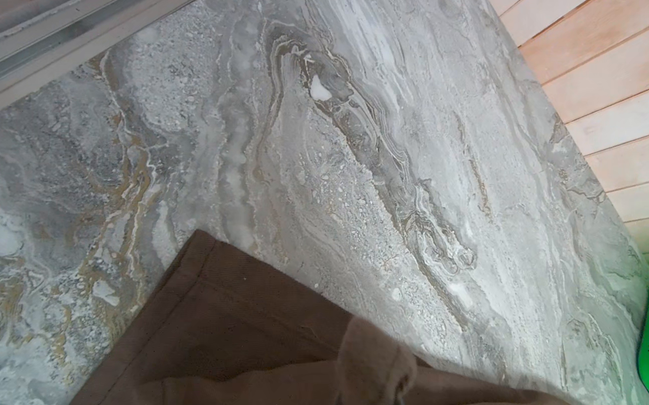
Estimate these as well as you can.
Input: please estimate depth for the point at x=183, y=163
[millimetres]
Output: 242 millimetres
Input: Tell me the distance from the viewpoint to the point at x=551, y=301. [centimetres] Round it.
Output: 38 centimetres
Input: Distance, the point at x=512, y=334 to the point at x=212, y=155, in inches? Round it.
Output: 13 inches
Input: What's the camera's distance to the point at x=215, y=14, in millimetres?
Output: 270 millimetres
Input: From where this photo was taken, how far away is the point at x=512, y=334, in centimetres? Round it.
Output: 34 centimetres
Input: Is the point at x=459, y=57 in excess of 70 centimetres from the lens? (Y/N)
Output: N
